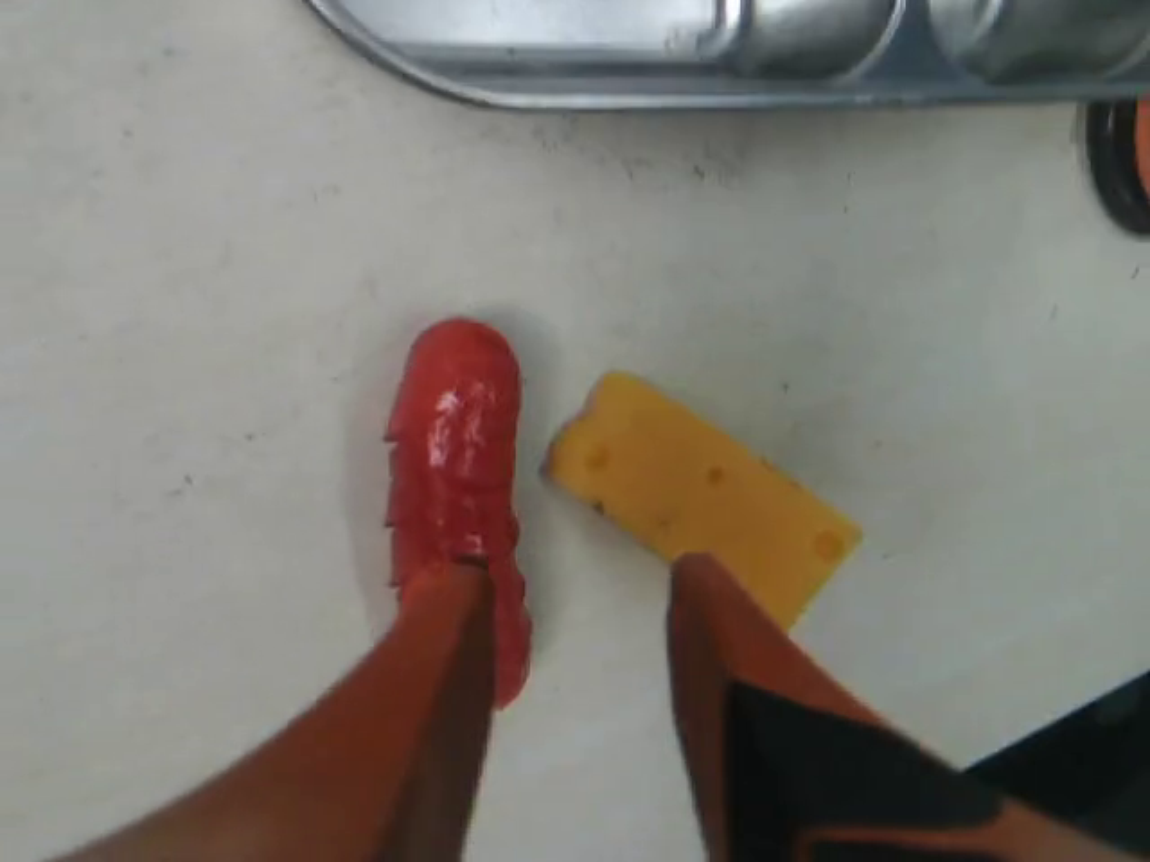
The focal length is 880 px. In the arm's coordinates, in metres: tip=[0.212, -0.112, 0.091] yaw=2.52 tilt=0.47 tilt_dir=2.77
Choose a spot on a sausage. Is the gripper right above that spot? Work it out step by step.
Sausage: pixel (459, 449)
Going straight down, the gripper lands at: (419, 462)
Gap right in the picture ≈ 0.007 m
Gap up in the picture ≈ 0.002 m
Picture right, in the arm's axes = (cos(yaw), sin(yaw)) = (cos(2.52), sin(2.52)) = (-0.813, 0.582)
Picture up, in the arm's axes = (-sin(yaw), cos(yaw)) = (-0.582, -0.813)
Move = gap right × picture right + gap up × picture up = 0.007 × (-0.813, 0.582) + 0.002 × (-0.582, -0.813) = (-0.007, 0.002) m
New position = tip + move = (0.212, -0.112) + (-0.007, 0.002) = (0.205, -0.110) m
Distance to move = √((-0.007)² + 0.002²) = 0.007 m
Lined up (within 0.02 m)? 0.007 < 0.02, so yes
